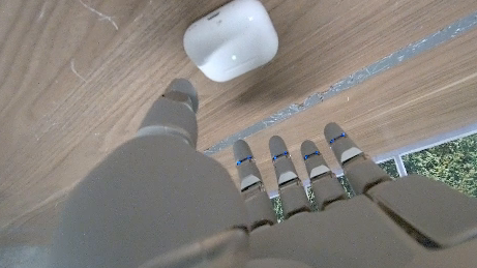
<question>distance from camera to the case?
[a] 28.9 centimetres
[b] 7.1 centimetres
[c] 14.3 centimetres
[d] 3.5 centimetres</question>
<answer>c</answer>
